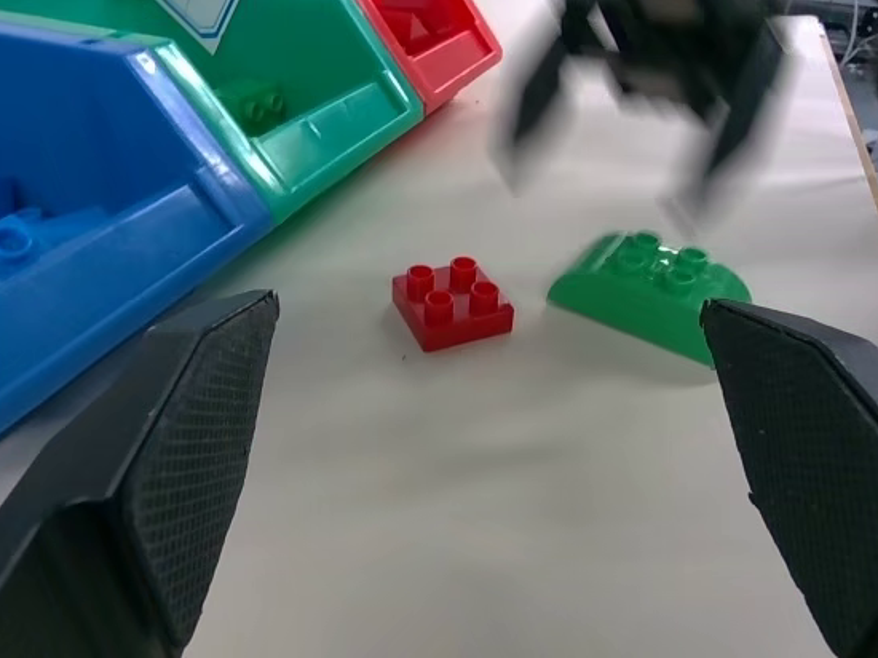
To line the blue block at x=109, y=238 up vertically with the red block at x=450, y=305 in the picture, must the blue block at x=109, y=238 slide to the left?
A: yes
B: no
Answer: B
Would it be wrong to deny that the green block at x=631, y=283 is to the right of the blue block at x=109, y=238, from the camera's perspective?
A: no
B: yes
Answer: B
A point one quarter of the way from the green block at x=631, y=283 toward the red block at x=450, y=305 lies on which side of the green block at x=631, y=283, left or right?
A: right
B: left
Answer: B
